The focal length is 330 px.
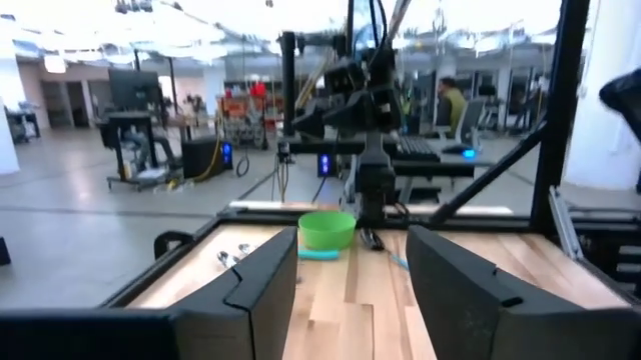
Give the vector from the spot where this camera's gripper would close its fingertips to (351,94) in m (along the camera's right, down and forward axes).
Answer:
(0.033, -0.159, 0.402)

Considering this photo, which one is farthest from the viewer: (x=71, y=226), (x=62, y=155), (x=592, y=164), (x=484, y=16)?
(x=62, y=155)

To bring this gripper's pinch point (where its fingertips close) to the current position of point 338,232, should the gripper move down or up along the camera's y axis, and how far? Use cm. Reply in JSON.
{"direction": "down", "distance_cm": 7.7}

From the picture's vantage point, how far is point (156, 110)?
14.356 feet

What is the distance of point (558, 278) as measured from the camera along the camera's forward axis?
53.1cm

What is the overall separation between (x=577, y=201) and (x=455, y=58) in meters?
2.34

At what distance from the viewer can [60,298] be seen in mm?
2025

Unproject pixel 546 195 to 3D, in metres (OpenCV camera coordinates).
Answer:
(0.468, 0.026, 0.675)

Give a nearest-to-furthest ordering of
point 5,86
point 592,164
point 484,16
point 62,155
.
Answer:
point 592,164 < point 484,16 < point 5,86 < point 62,155

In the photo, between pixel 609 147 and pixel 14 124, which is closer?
pixel 609 147

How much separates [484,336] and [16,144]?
24.751 feet

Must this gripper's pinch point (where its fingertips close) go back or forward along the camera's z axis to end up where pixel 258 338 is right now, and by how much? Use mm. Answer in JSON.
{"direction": "back", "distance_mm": 44}

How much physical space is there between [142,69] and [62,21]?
1.65 m

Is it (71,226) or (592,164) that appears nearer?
(71,226)

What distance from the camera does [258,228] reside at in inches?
30.45

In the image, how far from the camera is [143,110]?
14.001 feet

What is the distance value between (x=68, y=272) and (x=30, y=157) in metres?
4.46

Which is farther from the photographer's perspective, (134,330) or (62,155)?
(62,155)

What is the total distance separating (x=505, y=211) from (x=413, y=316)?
47.9cm

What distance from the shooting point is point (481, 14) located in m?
4.13

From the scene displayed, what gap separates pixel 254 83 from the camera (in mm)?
5000

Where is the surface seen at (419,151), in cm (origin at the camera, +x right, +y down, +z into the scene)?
(34.9, -11.6, 118.4)

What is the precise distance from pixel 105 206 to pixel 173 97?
1.85m

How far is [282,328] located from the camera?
8.6 cm

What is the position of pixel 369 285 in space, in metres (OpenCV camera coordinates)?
(0.074, 0.166, 0.527)

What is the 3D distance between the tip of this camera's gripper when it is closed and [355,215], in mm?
661

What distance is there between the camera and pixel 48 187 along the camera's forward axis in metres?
4.51
